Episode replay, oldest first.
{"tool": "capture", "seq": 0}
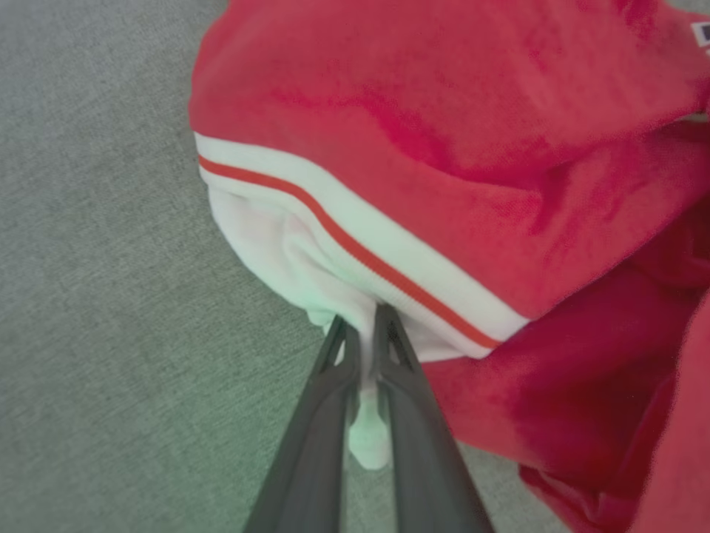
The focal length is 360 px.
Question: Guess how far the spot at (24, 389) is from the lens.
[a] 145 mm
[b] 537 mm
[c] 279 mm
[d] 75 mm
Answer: [a]

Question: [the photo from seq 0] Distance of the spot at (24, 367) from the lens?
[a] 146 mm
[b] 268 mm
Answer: [a]

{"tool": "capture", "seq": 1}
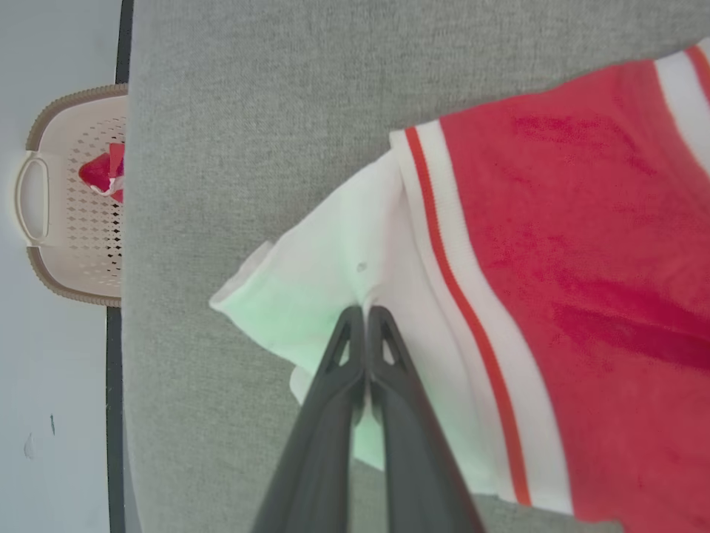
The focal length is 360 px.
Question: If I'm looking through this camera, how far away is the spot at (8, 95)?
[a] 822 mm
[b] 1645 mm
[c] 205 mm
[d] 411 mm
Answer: [d]

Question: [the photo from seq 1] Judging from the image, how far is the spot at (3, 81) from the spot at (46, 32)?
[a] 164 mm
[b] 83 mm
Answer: [b]

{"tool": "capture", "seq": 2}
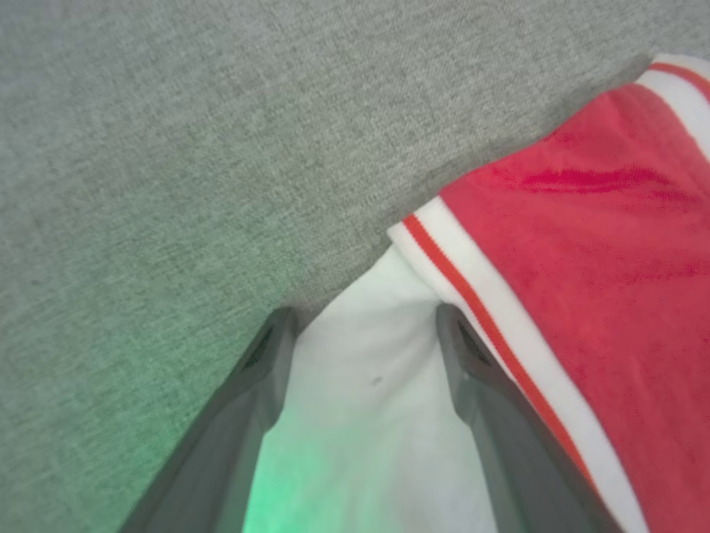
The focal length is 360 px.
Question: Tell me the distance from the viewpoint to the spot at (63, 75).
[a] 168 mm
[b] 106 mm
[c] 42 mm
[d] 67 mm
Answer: [b]

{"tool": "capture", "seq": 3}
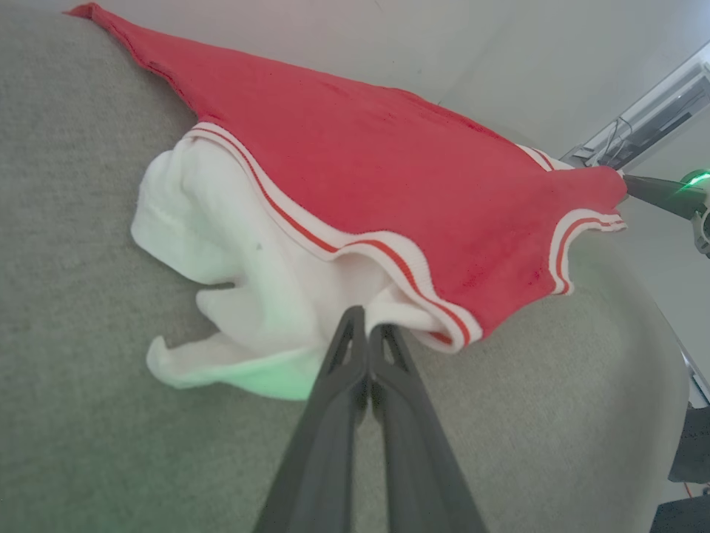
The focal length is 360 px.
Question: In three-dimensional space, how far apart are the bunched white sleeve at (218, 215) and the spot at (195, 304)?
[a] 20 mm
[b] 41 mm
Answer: [b]

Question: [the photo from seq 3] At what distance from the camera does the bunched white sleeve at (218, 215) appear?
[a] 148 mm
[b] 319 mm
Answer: [a]

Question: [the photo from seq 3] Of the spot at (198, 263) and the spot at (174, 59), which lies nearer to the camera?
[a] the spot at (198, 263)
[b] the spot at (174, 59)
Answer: [a]

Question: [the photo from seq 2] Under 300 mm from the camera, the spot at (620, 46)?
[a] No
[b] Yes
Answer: [b]

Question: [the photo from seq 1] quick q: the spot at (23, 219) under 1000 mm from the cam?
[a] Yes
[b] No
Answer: [a]

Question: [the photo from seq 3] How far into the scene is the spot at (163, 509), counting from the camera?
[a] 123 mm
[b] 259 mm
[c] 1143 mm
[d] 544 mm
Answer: [a]

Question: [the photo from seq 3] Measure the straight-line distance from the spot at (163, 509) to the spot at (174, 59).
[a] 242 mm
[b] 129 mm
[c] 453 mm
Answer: [a]

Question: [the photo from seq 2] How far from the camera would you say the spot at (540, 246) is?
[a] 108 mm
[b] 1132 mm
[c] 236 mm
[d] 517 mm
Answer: [a]

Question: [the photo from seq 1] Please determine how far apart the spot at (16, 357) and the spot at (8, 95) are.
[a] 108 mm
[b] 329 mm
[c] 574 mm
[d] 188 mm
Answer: [b]

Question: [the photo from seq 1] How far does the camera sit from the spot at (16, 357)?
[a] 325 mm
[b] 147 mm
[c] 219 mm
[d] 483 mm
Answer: [d]

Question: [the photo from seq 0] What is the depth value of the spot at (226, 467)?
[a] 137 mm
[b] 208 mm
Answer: [a]

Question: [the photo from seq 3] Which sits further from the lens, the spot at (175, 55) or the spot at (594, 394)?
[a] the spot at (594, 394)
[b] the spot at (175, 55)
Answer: [a]

